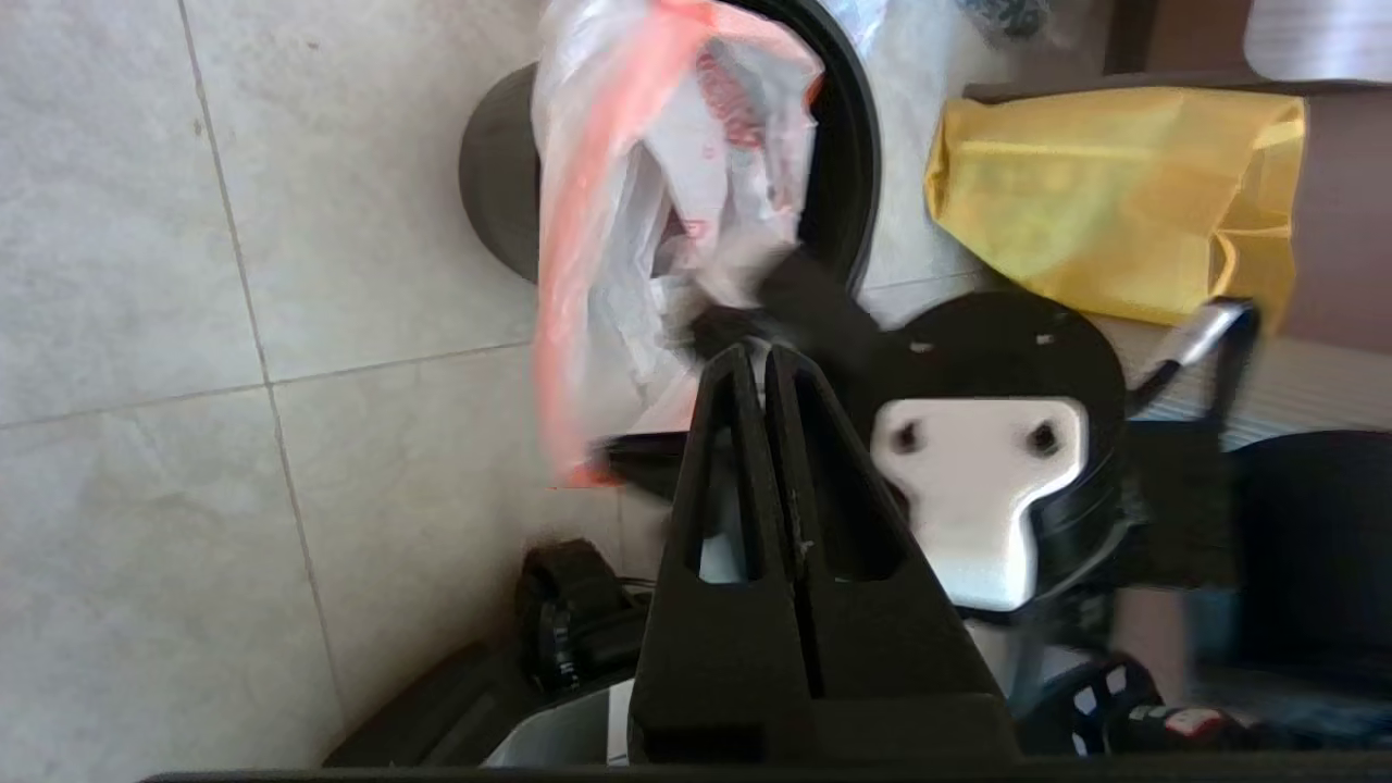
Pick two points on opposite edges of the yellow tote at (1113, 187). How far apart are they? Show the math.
Real size: about 23.6 cm
Edges: (1106, 316), (1119, 89)
Size in pixels = sqrt((1119 - 1106)^2 + (316 - 89)^2) = 227 px
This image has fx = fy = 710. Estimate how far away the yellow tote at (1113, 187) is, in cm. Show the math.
Depth = focal length * real size / size in pixels = 710 * 23.6 / 227 = 73.8 cm
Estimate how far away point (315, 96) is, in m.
0.54
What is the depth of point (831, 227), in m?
0.51
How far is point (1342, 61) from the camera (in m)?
0.59
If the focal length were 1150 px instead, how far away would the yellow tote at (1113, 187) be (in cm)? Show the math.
Depth = focal length * real size / size in pixels = 1150 * 23.6 / 227 = 119.6 cm
